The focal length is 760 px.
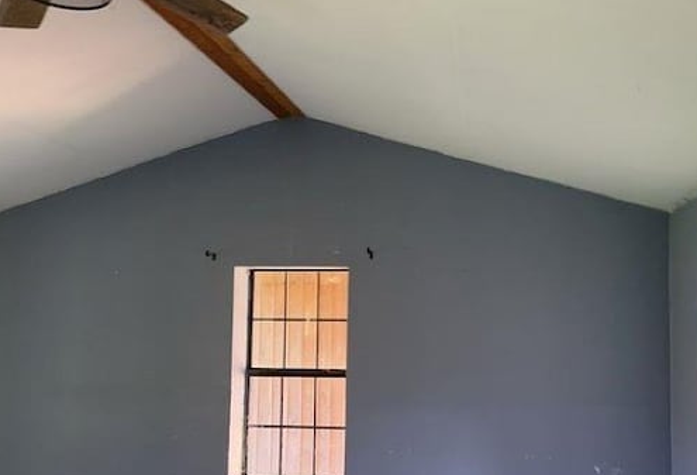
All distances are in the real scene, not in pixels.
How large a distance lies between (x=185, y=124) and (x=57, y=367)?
1.79 metres

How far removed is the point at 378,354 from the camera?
442 centimetres

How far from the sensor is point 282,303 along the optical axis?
498 cm

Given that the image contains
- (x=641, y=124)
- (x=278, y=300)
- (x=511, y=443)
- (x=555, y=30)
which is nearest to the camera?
(x=555, y=30)

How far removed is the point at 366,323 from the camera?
445 cm

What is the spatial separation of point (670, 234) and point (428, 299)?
138cm

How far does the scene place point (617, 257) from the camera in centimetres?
417

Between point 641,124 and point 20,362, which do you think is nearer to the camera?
point 641,124

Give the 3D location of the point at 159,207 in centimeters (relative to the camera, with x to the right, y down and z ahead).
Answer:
(-118, -19, 482)

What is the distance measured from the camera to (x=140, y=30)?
3.17 metres

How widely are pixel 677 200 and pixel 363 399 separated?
2.04 m

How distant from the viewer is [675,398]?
392cm

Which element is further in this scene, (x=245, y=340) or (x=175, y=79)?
(x=245, y=340)

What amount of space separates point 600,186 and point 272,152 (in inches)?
77.1

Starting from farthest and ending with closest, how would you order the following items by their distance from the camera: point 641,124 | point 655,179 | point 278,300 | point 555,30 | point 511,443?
point 278,300 > point 511,443 > point 655,179 > point 641,124 > point 555,30

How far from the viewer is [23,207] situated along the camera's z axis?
5026 millimetres

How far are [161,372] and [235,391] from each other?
1.56ft

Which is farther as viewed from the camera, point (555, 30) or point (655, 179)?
point (655, 179)

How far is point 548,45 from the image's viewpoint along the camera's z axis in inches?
87.9

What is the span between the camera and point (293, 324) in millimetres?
4942

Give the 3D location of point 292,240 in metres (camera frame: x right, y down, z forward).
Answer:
(-0.34, 0.02, 4.61)

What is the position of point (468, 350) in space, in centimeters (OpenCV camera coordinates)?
(69, 65, 431)

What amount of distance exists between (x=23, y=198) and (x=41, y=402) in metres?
1.30
